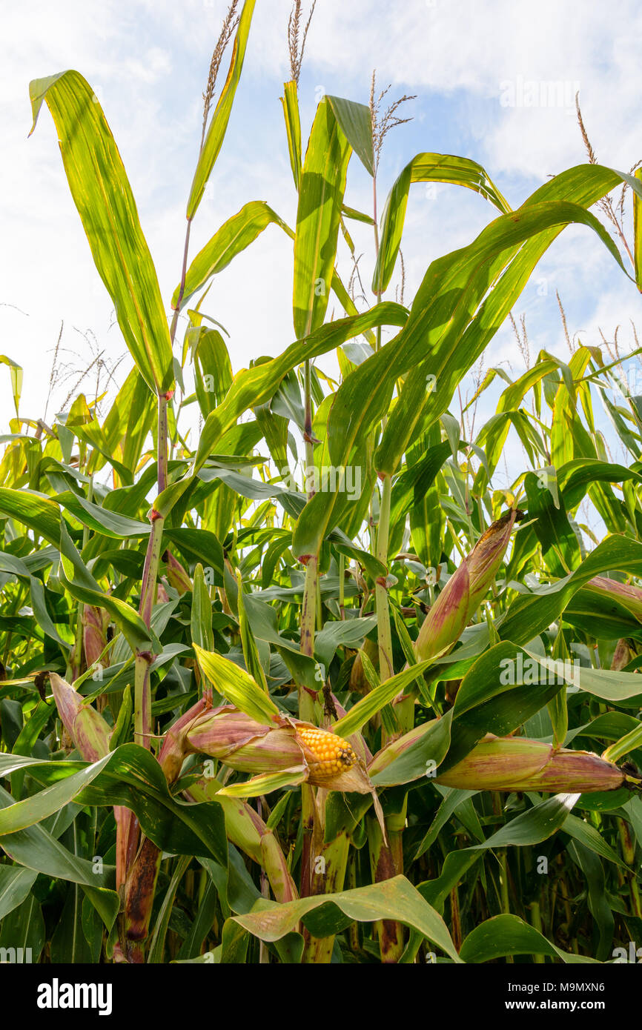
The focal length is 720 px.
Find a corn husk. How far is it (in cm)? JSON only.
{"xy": [531, 770], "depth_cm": 88.9}
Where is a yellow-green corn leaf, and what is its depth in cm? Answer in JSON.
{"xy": [110, 219], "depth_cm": 106.0}
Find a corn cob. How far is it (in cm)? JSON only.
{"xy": [264, 747], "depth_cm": 81.2}
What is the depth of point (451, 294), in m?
0.995
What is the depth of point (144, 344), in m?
1.117
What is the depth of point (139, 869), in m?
0.941
